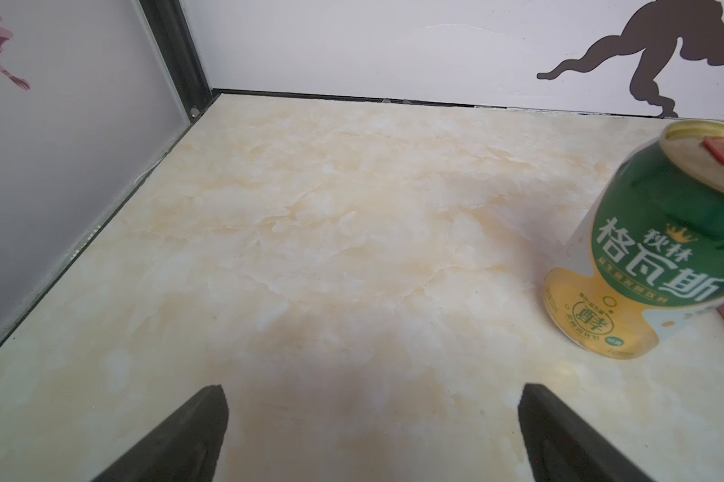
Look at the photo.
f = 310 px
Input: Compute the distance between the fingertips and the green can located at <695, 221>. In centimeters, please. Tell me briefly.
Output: 13.8 centimeters from the fingertips.
